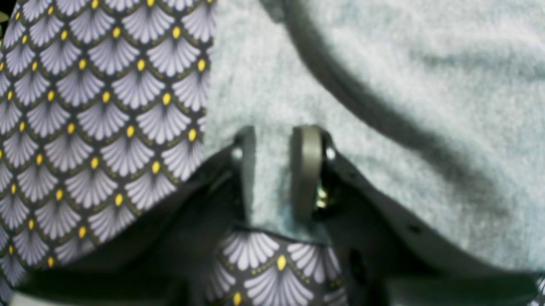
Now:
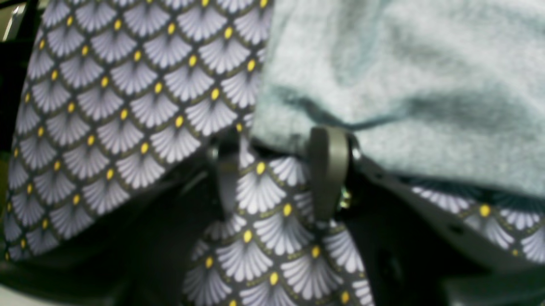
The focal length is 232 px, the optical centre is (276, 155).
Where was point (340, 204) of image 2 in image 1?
on the gripper
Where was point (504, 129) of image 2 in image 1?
[470, 191]
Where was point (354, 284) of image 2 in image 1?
out of view
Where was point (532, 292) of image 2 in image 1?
on the gripper
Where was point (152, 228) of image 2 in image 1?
on the gripper
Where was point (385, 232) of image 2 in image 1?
on the gripper
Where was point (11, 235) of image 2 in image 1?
out of view
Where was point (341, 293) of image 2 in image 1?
out of view
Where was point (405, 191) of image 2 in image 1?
on the gripper
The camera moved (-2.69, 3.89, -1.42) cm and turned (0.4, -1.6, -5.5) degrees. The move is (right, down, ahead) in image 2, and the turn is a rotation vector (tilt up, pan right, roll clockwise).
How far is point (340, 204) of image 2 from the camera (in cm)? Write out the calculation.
Same point in image 1: it moves with the camera, so can't triangulate
Depth by eye ≈ 9.3 cm
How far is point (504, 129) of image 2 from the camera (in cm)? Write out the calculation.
Same point in image 1: (470, 191)
Lens distortion: small
Corrected for the turn = (470, 191) rotated by (-0.4, 1.6, 5.5) degrees = (477, 213)
Parallax in y = 213 - 129 = 84 px
Pixels from centre = 213 - 155 = 58 px
Depth = (focal length · move down - pixels from centre · move ahead) / parallax = (232 · 3.89 - 58 · (-1.42)) / 84 = (902.48 - (-82.36)) / 84 = 984.84 / 84 = 11.7 cm
